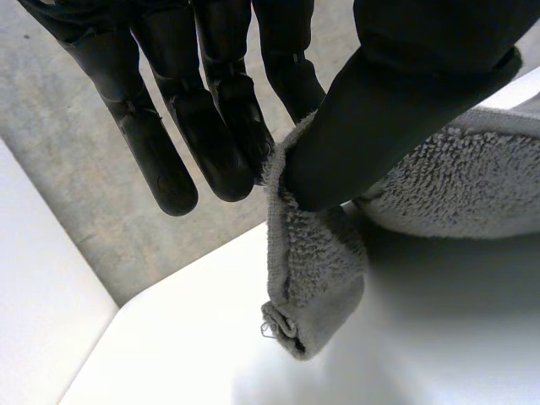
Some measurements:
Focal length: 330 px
<question>Estimate how far from the lens the point at (116,193) is. Report lengths in cm.</question>
<answer>59.9 centimetres.</answer>
<question>Distance of the point at (21,150) from the lens? Report lengths in cm.</question>
<answer>56.5 centimetres.</answer>
<question>the point at (173,263) vs the point at (166,294), which is further away</question>
<answer>The point at (173,263).</answer>
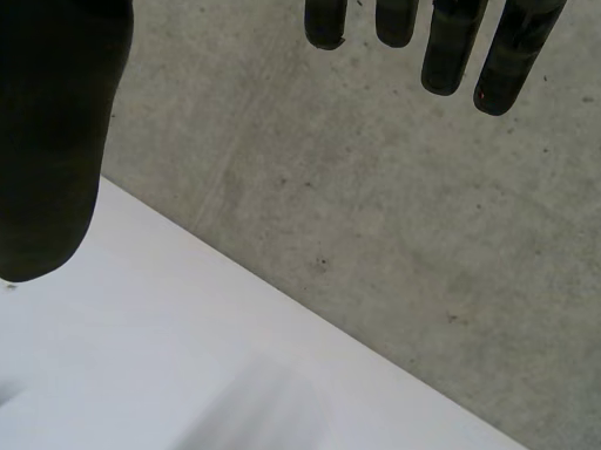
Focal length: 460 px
<question>Estimate how far from the lens the point at (304,154) is. Report lengths in cm.</question>
<answer>68.2 centimetres.</answer>
<question>Distance of the point at (107,185) from the lens? Report lengths in cm.</question>
<answer>76.2 centimetres.</answer>
<question>the point at (156,306) vs the point at (443,271), which is further away</question>
<answer>The point at (443,271).</answer>
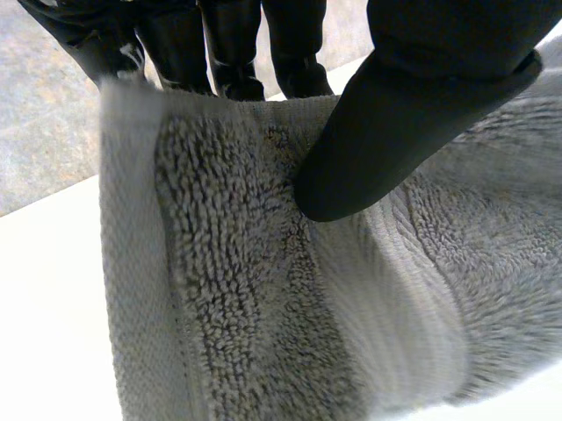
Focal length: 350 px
<question>Estimate how far from the lens the point at (27,37) is. Report lengths in cm.</question>
<answer>52.1 centimetres.</answer>
<question>Distance of the point at (346,44) from the lens? Report lengths in cm.</question>
<answer>76.9 centimetres.</answer>
<question>the point at (332,68) vs the point at (66,184), which is further away</question>
<answer>The point at (332,68).</answer>
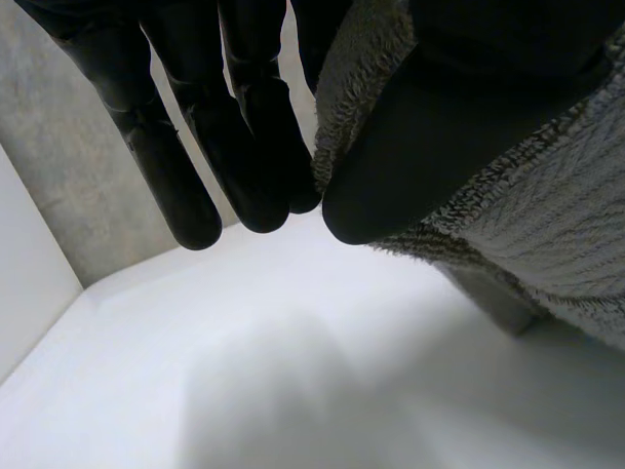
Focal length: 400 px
<question>Estimate how far from the lens the point at (203,135) is. Report lengths in cm.</question>
<answer>12.8 centimetres.</answer>
<question>Distance of the point at (135,222) from the lens? Report lengths in cm.</question>
<answer>64.6 centimetres.</answer>
<question>the point at (161,256) vs the point at (46,312), which is further away</question>
<answer>The point at (161,256).</answer>
